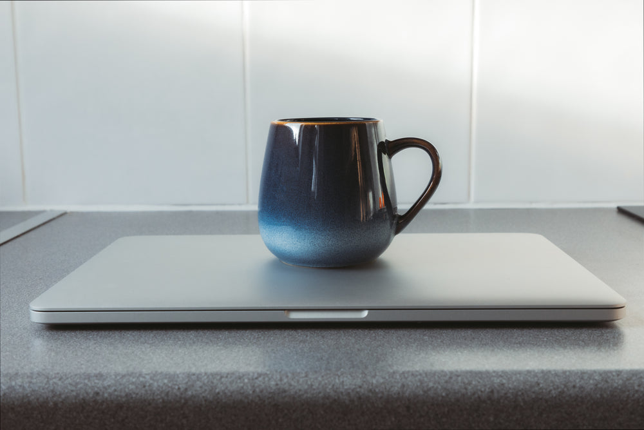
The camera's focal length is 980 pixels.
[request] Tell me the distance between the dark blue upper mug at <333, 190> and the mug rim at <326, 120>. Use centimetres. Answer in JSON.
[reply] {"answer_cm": 5.9}
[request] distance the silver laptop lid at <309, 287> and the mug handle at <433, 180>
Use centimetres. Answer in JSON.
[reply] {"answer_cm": 10.5}
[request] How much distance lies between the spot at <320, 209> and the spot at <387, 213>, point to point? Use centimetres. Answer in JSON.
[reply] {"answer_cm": 4.5}
